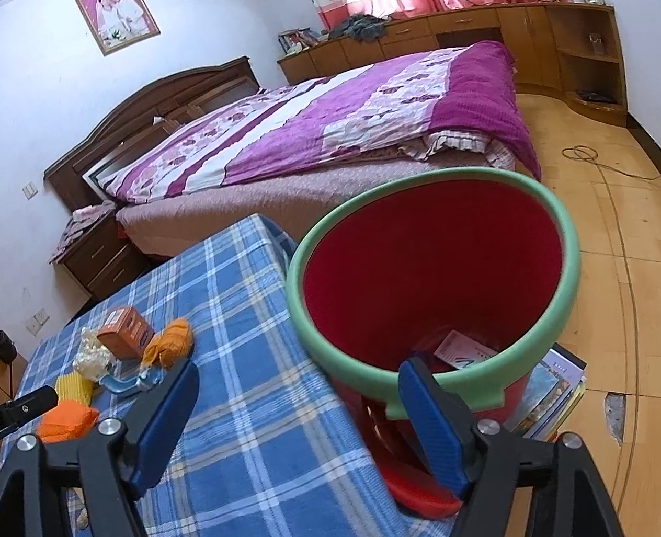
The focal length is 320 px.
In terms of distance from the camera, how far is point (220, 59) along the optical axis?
7.821 feet

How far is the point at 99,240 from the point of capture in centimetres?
147.0

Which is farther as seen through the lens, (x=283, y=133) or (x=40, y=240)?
(x=40, y=240)

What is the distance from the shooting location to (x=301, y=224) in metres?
0.83

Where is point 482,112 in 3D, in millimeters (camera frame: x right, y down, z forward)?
(311, -309, 537)

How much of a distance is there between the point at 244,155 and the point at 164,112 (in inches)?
62.50

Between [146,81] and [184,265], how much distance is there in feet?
7.62

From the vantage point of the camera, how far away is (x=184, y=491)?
17.6 centimetres

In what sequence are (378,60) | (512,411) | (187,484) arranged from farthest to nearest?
(378,60), (512,411), (187,484)

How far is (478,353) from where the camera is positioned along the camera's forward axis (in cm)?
39.5

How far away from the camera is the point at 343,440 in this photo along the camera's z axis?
0.599 ft

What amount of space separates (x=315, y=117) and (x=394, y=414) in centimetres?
116.2

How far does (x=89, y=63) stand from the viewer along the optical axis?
56.84 inches

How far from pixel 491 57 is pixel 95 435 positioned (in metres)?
1.69

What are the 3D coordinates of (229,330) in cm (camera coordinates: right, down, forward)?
(-9.9, 6.1, 30.2)

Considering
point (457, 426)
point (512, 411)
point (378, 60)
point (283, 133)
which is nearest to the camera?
point (457, 426)

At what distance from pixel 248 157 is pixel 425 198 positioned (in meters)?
0.79

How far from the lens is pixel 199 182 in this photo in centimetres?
114.4

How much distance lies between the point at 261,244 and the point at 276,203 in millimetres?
458

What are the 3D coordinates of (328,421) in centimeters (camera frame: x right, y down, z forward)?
(0.0, 10.2, 19.7)

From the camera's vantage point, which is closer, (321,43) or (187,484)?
(187,484)

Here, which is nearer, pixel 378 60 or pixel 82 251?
pixel 82 251

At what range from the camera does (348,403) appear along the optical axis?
0.22m
